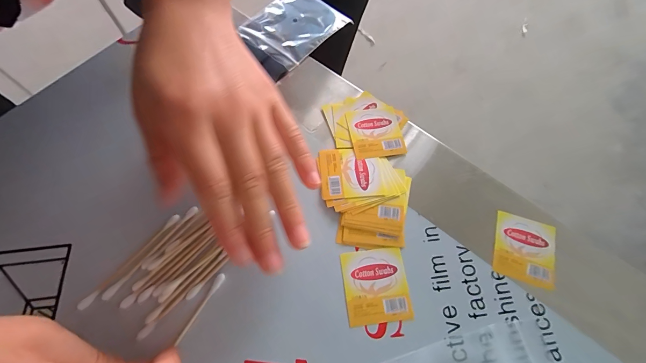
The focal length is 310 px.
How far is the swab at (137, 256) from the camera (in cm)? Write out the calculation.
Endpoints: (82, 310), (181, 218)
True size: about 8.3 cm
Apparent size = sqrt((181 - 82)^2 + (310 - 218)^2) = 135 px
Distance from the camera = focal length * true size / apparent size = 310 * 8.3 / 135 = 19.1 cm
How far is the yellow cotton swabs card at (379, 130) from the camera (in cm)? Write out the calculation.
Endpoints: (349, 136), (401, 129)
True size: about 3.9 cm
Apparent size = sqrt((401 - 349)^2 + (136 - 129)^2) = 52 px
Distance from the camera = focal length * true size / apparent size = 310 * 3.9 / 52 = 23.2 cm
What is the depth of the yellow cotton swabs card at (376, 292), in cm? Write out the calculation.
Endpoints: (371, 249), (381, 323)
True size: about 4.6 cm
Apparent size = sqrt((381 - 371)^2 + (323 - 249)^2) = 75 px
Distance from the camera = focal length * true size / apparent size = 310 * 4.6 / 75 = 19.0 cm
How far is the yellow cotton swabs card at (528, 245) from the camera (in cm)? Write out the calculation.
Endpoints: (498, 210), (553, 289)
True size: about 6.3 cm
Apparent size = sqrt((553 - 498)^2 + (289 - 210)^2) = 96 px
Distance from the camera = focal length * true size / apparent size = 310 * 6.3 / 96 = 20.3 cm
